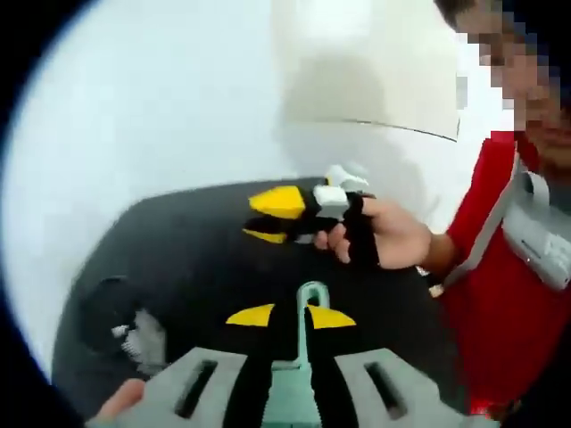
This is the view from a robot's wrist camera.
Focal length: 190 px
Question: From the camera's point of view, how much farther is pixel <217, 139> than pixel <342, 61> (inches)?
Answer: 4.2 in

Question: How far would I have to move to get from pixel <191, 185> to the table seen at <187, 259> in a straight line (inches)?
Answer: 11.9 in

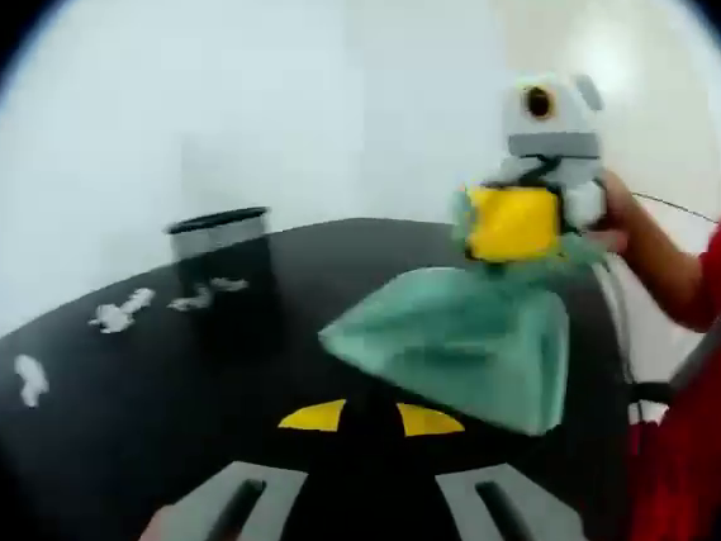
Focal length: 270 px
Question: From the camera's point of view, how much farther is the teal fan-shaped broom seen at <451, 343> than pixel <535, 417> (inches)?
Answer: 2.7 in

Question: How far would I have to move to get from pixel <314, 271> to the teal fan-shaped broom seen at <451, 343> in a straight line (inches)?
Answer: 8.6 in

